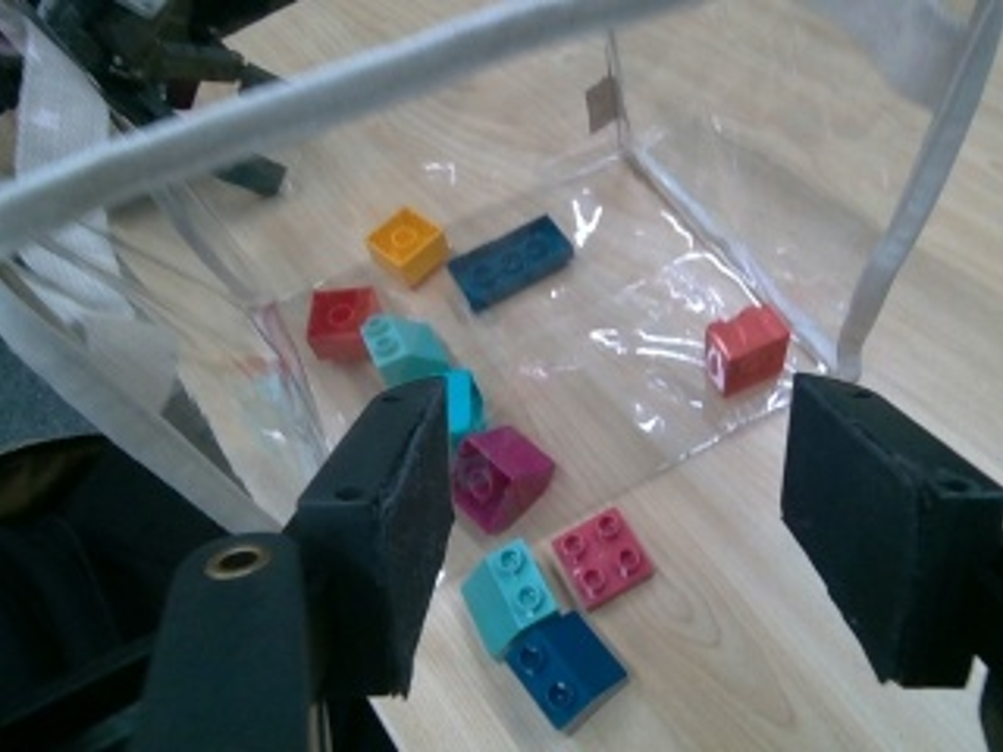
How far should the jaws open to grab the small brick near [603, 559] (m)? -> 0.031 m
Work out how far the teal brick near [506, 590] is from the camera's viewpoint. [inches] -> 10.0 in
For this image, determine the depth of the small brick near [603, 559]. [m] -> 0.274 m
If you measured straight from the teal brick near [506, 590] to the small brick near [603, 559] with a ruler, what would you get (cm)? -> 4.3 cm
